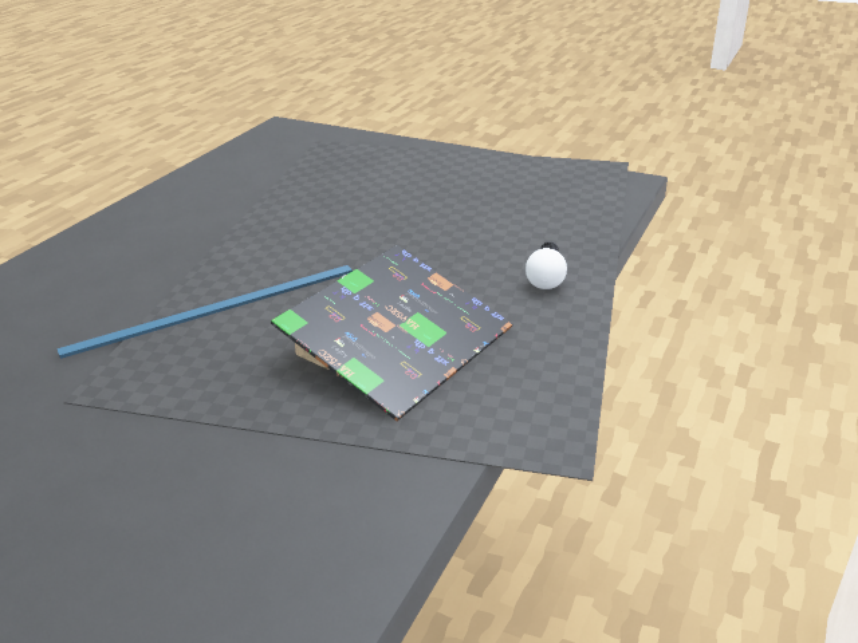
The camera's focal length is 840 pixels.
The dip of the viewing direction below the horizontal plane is 33 deg.
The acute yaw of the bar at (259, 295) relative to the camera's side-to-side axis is 30 deg.
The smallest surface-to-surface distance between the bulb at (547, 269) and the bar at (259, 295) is 16.3 centimetres.
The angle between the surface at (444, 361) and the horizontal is 17 deg.
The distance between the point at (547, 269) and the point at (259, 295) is 25.8 centimetres.
